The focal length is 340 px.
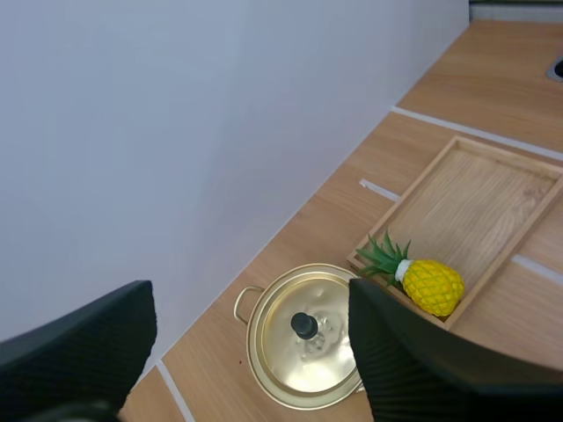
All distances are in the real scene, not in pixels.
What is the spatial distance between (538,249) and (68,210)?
0.550m

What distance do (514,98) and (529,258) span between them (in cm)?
28.5

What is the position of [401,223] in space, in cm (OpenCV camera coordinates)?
(16.7, 2.0, 50.3)

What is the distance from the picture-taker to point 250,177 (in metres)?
0.510

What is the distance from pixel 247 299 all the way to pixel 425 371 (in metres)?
0.514

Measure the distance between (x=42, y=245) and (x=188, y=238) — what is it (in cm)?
17.4

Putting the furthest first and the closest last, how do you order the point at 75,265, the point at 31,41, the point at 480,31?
1. the point at 480,31
2. the point at 75,265
3. the point at 31,41

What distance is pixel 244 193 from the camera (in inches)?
20.40

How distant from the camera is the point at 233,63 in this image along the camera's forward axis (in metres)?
0.414

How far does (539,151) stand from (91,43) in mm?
571

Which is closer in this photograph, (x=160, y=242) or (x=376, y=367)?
(x=376, y=367)

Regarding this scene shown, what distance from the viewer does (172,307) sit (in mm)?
529

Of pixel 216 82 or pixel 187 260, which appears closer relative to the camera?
pixel 216 82

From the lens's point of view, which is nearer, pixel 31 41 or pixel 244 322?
pixel 31 41

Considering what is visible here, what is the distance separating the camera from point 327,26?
47.7 cm

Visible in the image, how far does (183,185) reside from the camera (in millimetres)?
445

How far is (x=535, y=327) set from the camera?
0.374 m

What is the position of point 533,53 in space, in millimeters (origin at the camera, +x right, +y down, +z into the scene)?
(423, -270, 583)

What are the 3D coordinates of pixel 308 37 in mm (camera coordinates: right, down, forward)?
(28, -236, 464)

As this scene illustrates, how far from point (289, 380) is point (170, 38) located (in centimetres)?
39.7

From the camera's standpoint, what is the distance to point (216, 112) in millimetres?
430

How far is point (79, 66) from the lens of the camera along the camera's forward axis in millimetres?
318

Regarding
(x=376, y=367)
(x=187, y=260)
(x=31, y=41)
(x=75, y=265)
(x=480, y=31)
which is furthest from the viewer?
(x=480, y=31)
